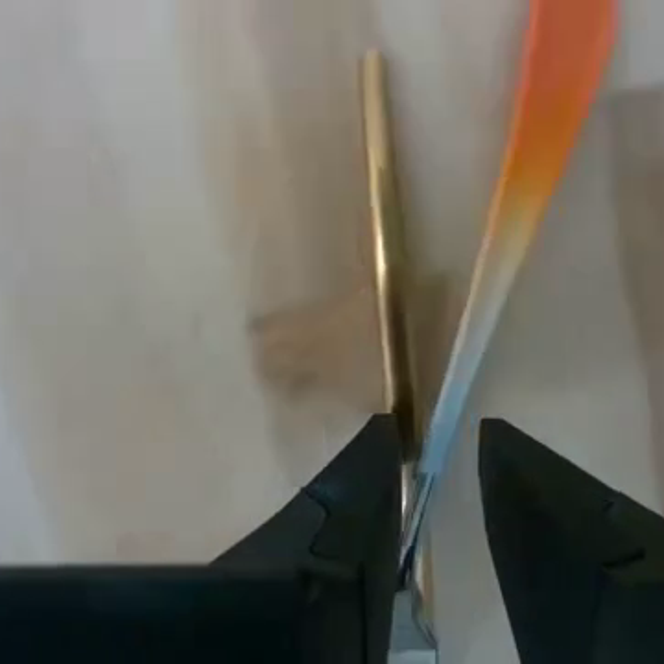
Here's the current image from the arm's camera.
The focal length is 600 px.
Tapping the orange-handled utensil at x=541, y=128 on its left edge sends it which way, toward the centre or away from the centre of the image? away from the centre
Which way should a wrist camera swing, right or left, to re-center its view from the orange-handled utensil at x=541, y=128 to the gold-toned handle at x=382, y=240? left
